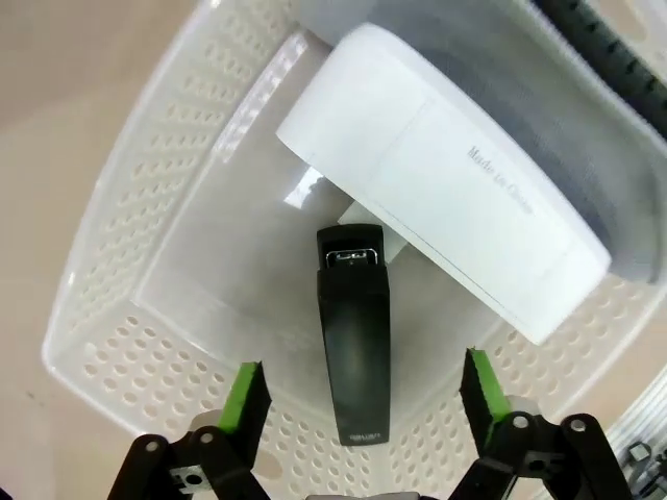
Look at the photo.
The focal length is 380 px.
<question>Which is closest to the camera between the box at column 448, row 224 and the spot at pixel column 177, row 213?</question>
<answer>the box at column 448, row 224</answer>
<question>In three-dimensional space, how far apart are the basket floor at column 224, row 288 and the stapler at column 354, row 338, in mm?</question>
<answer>approximately 86 mm</answer>
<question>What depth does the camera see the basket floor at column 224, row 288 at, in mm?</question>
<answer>approximately 204 mm</answer>
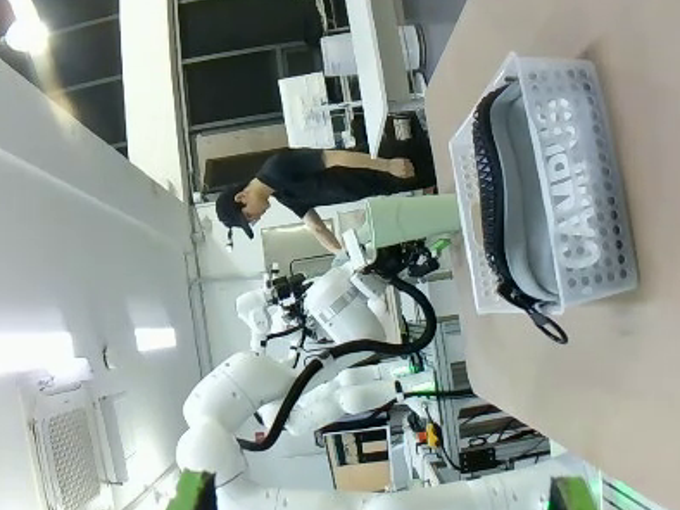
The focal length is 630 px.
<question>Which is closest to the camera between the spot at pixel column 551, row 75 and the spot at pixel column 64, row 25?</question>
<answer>the spot at pixel column 551, row 75</answer>
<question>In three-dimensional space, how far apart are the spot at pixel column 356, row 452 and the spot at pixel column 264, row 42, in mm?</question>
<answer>approximately 3846 mm</answer>
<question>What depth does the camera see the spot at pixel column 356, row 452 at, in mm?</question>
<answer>approximately 3921 mm</answer>
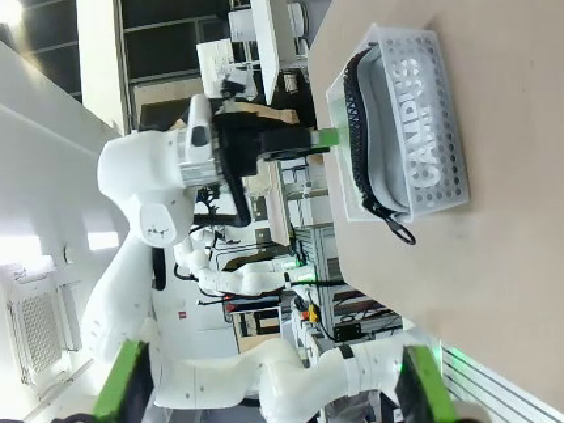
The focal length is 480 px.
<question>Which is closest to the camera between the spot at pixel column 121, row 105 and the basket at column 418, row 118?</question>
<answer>the basket at column 418, row 118</answer>
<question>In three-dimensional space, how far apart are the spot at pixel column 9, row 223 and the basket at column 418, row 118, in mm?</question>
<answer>approximately 3608 mm</answer>
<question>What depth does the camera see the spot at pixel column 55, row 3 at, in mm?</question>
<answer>approximately 4925 mm</answer>
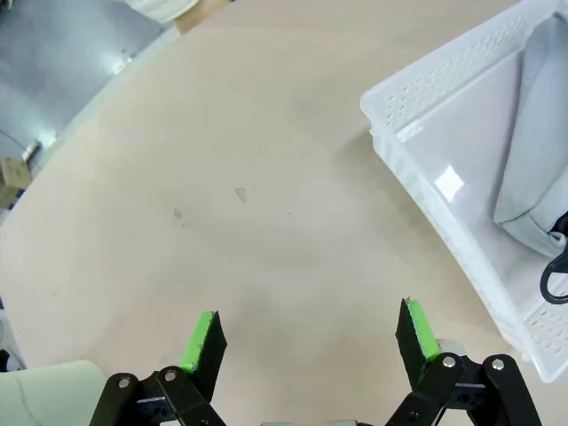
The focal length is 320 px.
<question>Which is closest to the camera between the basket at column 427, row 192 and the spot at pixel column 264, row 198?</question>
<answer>the basket at column 427, row 192</answer>
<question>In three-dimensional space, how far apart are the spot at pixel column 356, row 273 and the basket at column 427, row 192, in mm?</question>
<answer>approximately 93 mm</answer>
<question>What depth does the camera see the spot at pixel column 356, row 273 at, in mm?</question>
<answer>approximately 239 mm</answer>
